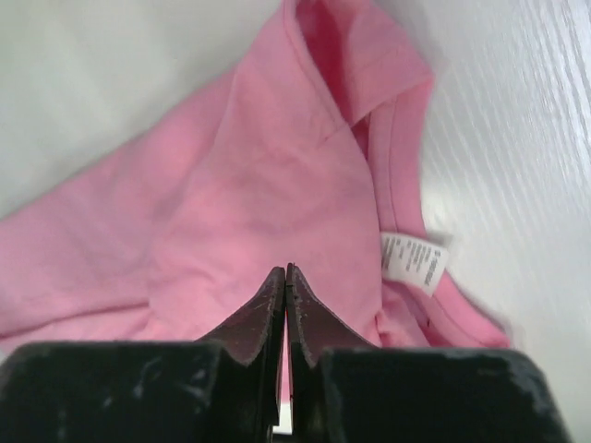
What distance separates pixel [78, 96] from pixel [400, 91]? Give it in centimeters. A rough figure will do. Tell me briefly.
It's about 21 centimeters.

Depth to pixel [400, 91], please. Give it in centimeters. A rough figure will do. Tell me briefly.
16 centimeters.

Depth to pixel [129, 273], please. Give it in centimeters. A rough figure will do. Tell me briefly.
Close to 31 centimeters.

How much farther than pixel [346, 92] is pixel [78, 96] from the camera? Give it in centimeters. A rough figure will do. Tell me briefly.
I'd say 7 centimeters.

